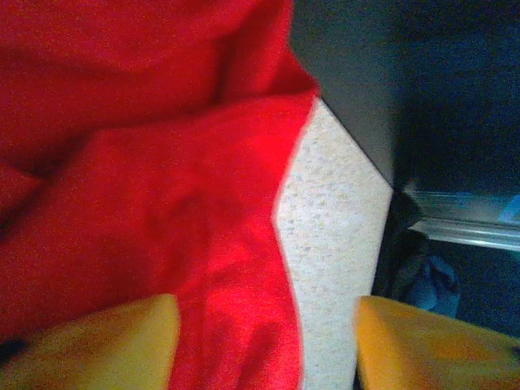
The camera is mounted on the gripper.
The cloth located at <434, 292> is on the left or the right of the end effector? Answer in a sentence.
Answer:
With respect to the fingers, the cloth located at <434, 292> is located on the right.
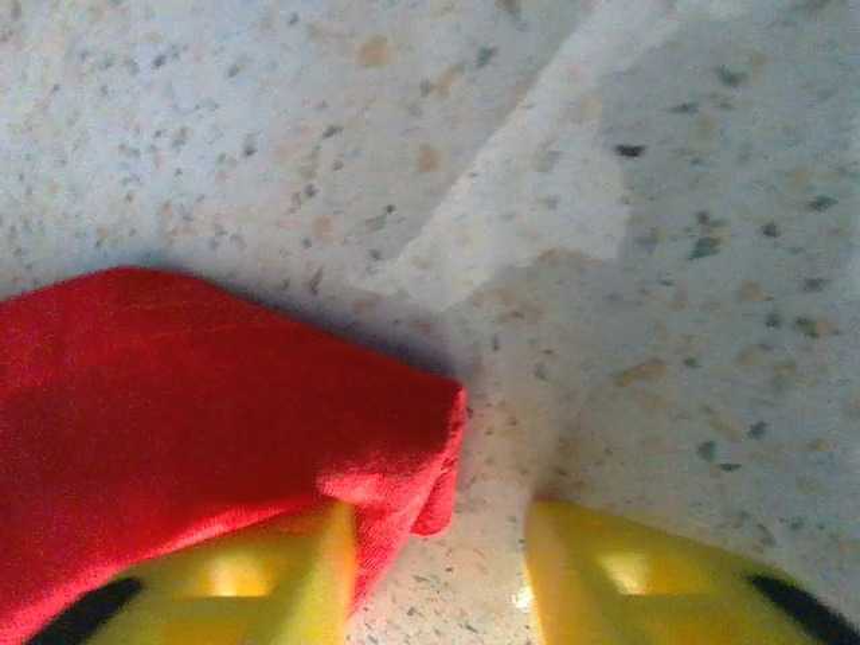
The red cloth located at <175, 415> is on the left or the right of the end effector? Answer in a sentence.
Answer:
With respect to the fingers, the red cloth located at <175, 415> is located on the left.
